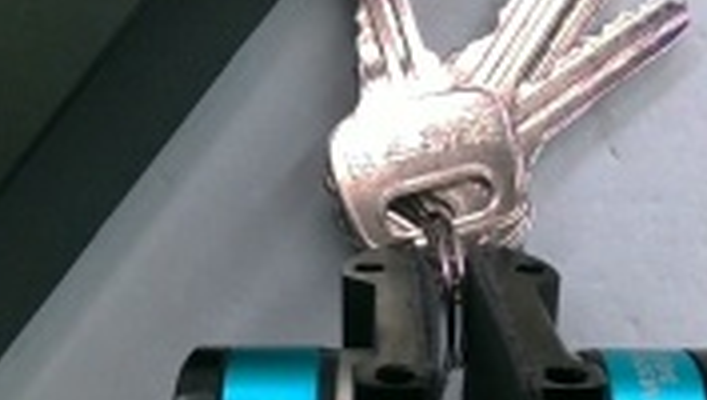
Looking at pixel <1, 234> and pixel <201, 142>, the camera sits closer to pixel <1, 234>.
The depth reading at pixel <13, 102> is 5 inches.
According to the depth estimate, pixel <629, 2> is 5 inches from the camera.
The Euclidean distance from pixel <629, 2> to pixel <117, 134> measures 3 inches.
